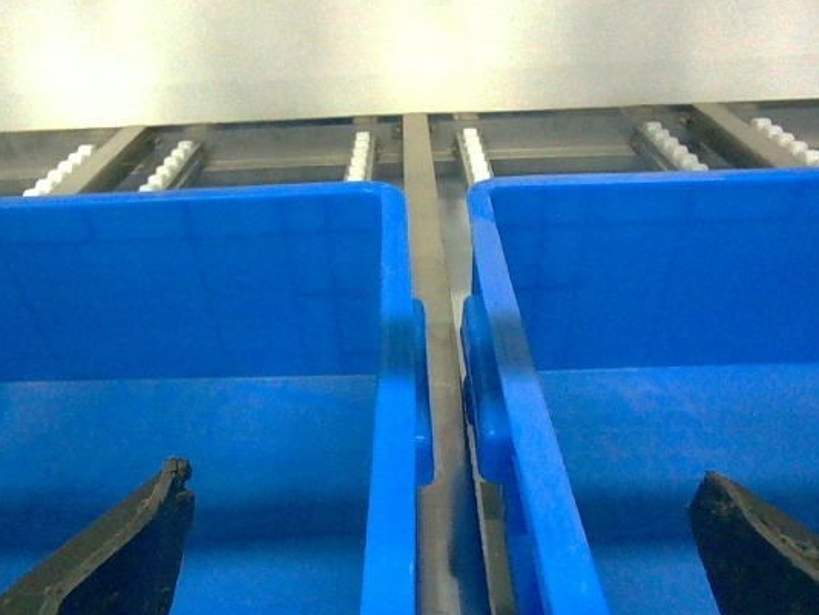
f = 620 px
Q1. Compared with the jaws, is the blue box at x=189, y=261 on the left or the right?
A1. left

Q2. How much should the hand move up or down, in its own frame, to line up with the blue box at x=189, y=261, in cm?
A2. 8.9 down

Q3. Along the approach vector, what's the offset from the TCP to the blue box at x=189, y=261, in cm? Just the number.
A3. 31.6

